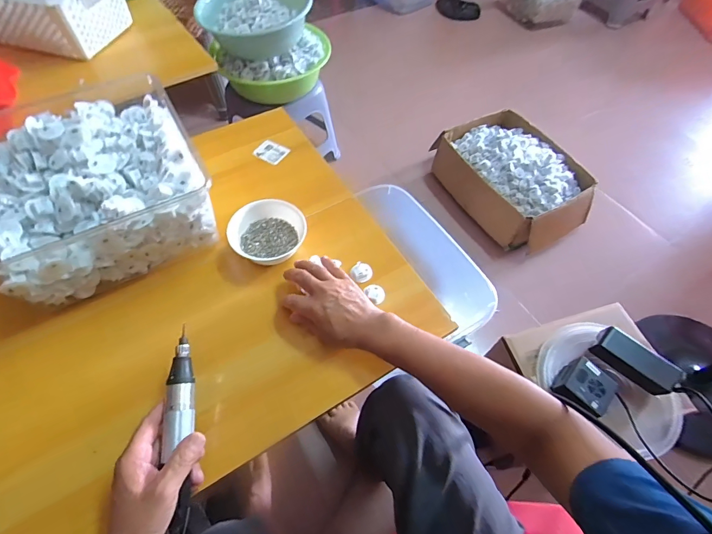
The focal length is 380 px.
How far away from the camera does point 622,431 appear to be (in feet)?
2.086

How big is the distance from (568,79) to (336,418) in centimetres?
196.0

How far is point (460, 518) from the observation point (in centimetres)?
44.0

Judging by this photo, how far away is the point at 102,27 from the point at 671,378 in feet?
4.137

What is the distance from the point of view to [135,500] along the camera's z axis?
36.3 centimetres

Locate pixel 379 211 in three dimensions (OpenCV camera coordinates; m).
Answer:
(0.066, -0.155, 1.044)

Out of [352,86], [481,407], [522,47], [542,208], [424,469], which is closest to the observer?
[481,407]

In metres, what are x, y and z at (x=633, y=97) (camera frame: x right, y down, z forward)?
(1.185, -0.724, 1.600)

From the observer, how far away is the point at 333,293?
498 mm

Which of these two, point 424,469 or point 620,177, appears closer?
point 424,469

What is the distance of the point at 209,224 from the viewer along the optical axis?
56.6 cm

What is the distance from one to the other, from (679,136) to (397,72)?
5.316 ft

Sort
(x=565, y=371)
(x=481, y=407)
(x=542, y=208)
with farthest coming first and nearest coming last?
(x=542, y=208), (x=565, y=371), (x=481, y=407)

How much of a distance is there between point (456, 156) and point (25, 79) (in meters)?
1.044

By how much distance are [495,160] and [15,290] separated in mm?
1144

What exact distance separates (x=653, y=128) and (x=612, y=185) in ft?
1.412

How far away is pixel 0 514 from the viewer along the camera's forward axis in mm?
425

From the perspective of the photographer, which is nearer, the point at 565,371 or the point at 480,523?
the point at 480,523

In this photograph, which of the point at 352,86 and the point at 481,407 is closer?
the point at 481,407

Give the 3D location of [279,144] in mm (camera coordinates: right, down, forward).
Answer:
(-149, -239, 739)

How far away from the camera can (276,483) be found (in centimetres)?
81.8

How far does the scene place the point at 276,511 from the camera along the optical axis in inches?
30.74

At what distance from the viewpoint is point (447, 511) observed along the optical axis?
44.0 cm
